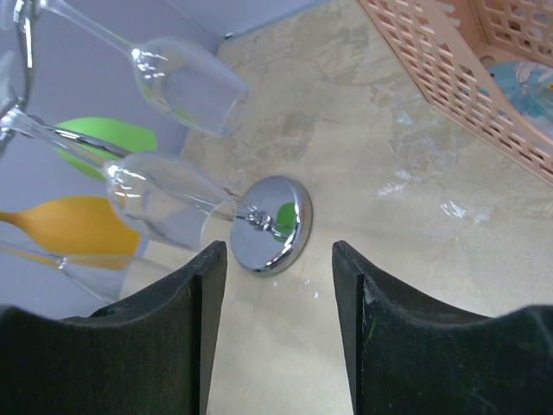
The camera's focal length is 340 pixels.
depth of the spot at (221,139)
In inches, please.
Approx. 26.4 inches.

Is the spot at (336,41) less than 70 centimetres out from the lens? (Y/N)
Y.

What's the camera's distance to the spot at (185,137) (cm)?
Approx. 83.2 centimetres.

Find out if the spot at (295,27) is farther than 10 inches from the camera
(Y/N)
Y.

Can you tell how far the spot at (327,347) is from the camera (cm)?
Approx. 38.0 centimetres.

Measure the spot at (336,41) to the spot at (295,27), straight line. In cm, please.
Approx. 13.3 centimetres.

